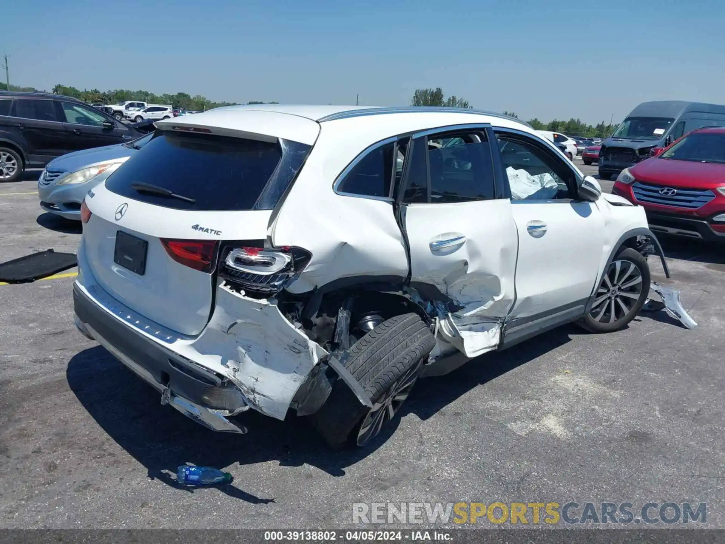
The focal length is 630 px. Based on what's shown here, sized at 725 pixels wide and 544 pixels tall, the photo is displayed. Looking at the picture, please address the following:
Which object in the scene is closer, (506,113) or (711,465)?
(711,465)

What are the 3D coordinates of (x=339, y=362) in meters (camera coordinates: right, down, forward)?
(-0.11, 0.45, 3.11)

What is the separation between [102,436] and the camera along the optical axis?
3.46 meters

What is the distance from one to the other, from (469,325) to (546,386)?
947mm

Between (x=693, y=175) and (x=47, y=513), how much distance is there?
8.46 metres

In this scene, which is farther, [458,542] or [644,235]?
[644,235]

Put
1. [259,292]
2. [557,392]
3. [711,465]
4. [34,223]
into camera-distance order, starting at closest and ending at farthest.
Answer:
1. [259,292]
2. [711,465]
3. [557,392]
4. [34,223]

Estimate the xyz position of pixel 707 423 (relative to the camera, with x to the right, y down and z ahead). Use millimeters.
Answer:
(2199, 966, 4008)

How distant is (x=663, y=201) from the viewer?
8.51 m

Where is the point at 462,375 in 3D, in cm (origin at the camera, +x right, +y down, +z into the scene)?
(72, 75, 453)

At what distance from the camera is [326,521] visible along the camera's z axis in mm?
2896

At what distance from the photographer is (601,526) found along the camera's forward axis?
9.84 feet

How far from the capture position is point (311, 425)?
12.1ft

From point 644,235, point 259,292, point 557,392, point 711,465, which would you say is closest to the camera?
point 259,292

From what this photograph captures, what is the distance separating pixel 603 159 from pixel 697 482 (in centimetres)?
1754

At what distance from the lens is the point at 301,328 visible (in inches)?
116

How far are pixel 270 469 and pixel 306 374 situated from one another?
28.5 inches

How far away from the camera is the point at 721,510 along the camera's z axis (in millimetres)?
3137

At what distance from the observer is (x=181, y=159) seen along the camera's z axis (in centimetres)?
338

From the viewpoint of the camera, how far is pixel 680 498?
322cm

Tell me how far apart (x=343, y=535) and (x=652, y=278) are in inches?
238

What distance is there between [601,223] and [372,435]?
8.57ft

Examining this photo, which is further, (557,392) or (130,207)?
(557,392)
